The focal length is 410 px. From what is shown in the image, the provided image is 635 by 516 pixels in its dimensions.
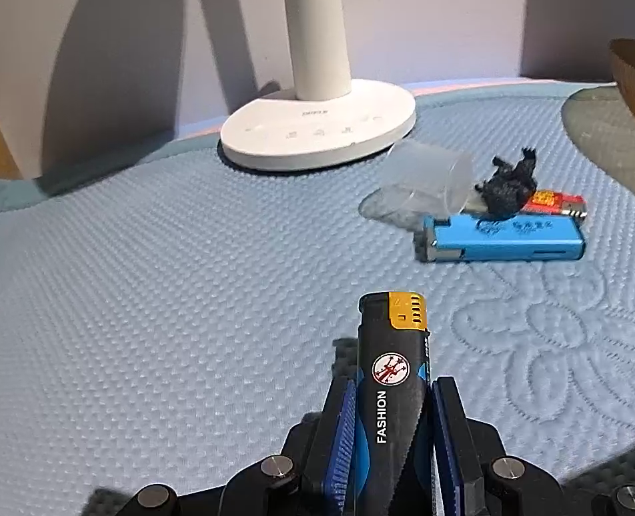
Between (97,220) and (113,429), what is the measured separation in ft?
0.59

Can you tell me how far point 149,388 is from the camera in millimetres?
167

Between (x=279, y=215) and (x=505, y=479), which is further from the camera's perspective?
(x=279, y=215)

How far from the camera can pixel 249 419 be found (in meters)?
0.15

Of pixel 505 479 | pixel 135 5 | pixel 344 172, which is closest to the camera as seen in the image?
pixel 505 479

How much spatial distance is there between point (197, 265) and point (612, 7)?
52.1 cm

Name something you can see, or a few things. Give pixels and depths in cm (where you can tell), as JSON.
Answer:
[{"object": "red lighter", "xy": [555, 203], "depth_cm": 19.7}, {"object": "black toy", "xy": [509, 186], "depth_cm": 18.8}, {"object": "blue lighter", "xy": [505, 239], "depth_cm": 17.9}, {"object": "clear plastic cup", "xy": [429, 176]}, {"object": "black lighter", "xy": [393, 373], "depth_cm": 11.7}]

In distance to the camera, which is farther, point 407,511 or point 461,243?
point 461,243

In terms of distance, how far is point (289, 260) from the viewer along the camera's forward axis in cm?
21.1

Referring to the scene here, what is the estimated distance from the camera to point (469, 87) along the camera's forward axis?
360 millimetres

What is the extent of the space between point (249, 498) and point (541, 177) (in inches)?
9.78

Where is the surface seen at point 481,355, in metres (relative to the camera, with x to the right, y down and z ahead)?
(0.064, 0.039, 0.150)

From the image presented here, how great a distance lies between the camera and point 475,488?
0.07 metres

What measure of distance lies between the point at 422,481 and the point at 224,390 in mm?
92

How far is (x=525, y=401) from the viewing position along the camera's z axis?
0.13 meters

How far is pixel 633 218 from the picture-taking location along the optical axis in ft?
0.63

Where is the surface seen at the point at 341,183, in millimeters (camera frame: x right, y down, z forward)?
(14, -47, 254)

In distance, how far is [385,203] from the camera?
0.23m
